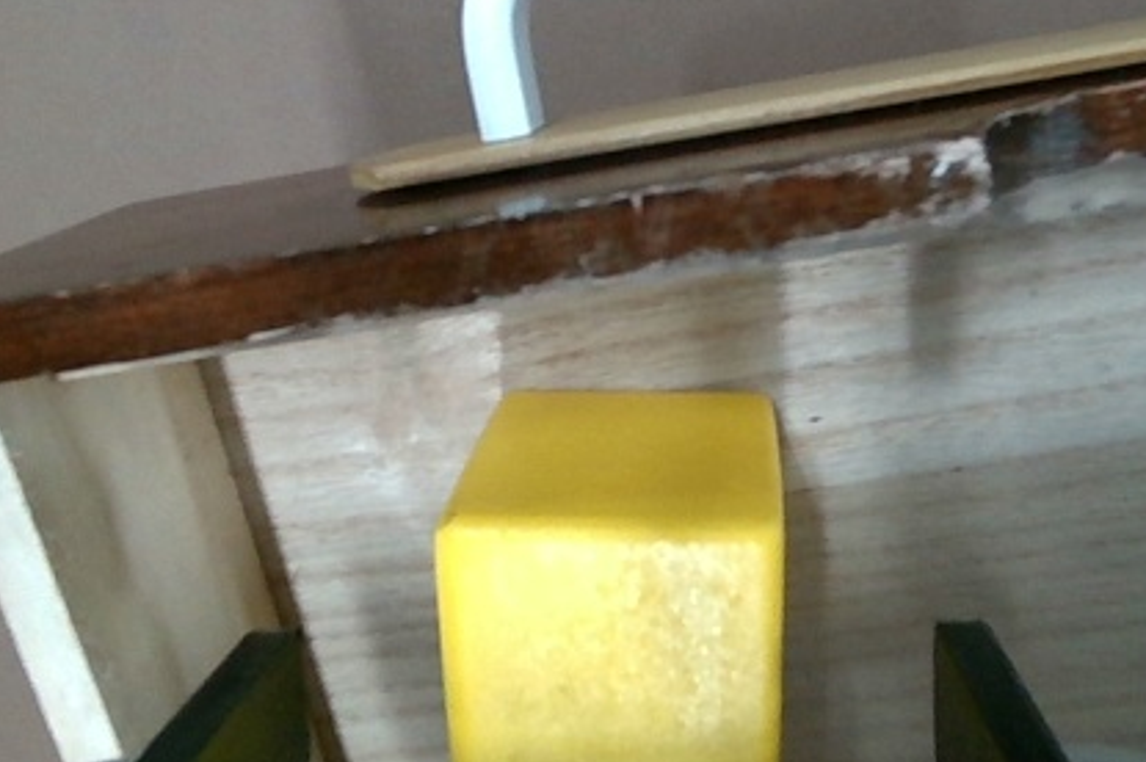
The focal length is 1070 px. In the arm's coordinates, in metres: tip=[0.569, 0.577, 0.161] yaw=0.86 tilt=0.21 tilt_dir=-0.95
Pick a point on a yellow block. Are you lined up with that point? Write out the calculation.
Yellow block: at (608, 542)
Going straight down, the gripper lands at: (621, 644)
Gap right in the image ≈ 0.001 m
Gap up in the image ≈ 0.026 m
Image right, in the arm's axes = (cos(yaw), sin(yaw)) = (cos(0.86), sin(0.86)) = (0.652, 0.758)
Image up, in the arm's axes = (-sin(yaw), cos(yaw)) = (-0.758, 0.652)
Move = gap right × image right + gap up × image up = 0.001 × (0.652, 0.758) + 0.026 × (-0.758, 0.652) = (-0.019, 0.018) m
Target = tip + move = (0.569, 0.577) + (-0.019, 0.018) = (0.550, 0.595) m
Length of the move = √((-0.019)² + 0.018²) = 0.026 m
Lined up (within 0.02 m)? 0.026 ≥ 0.02, so no
